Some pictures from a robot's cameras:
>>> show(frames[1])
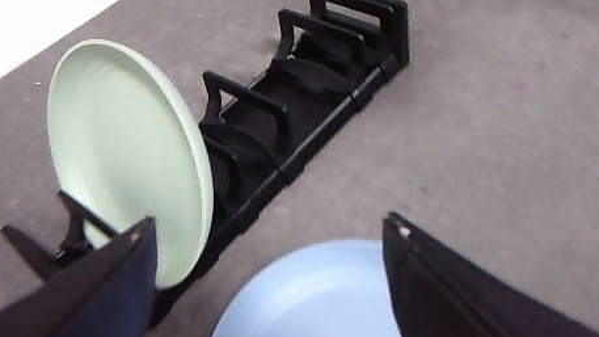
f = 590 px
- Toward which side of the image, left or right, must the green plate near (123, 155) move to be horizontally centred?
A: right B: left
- A
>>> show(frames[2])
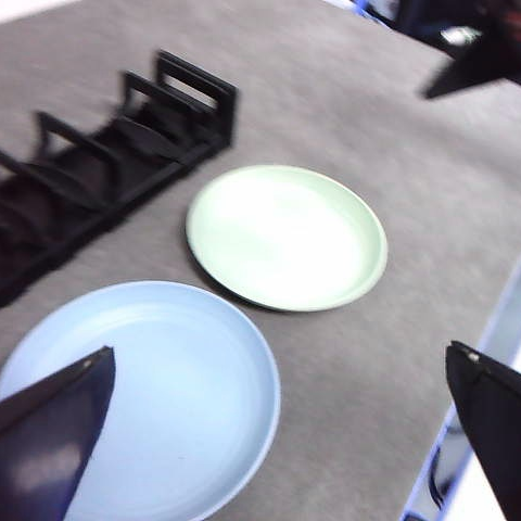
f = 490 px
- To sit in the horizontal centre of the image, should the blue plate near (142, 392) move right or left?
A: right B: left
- A
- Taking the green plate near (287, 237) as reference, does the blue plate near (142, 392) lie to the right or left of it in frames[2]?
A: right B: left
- B
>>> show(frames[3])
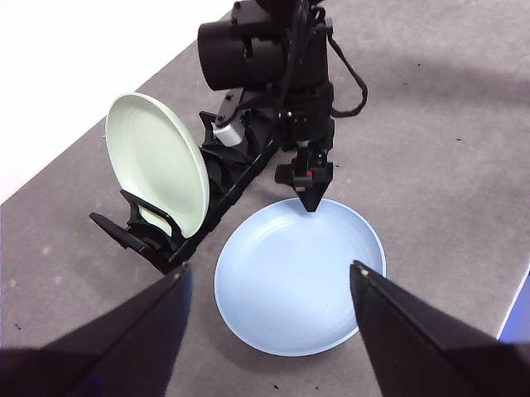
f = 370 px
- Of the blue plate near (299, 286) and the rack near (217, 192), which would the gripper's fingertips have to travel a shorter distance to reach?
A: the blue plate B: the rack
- A
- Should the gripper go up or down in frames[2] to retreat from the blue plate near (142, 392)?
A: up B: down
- A
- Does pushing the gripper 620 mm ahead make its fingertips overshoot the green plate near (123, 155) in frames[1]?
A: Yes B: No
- A
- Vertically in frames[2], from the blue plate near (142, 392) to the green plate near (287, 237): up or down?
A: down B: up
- B
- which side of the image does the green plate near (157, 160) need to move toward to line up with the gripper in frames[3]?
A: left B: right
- B
